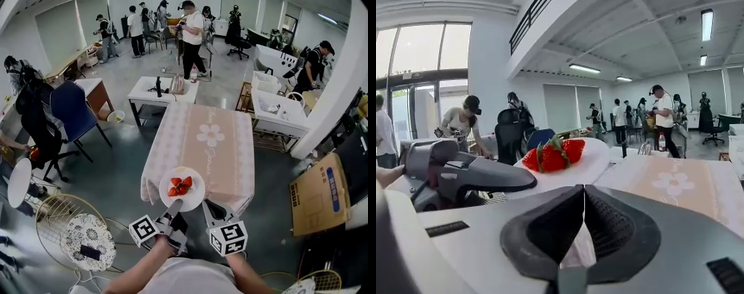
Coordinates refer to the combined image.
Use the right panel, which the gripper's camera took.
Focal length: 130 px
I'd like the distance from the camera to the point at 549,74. About 14.0 feet
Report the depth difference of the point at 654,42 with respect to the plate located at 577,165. About 5.9 feet
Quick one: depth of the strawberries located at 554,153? About 0.6 feet
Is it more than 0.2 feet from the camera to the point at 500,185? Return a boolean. True
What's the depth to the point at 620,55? About 9.6 feet
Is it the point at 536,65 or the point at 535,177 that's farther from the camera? The point at 536,65
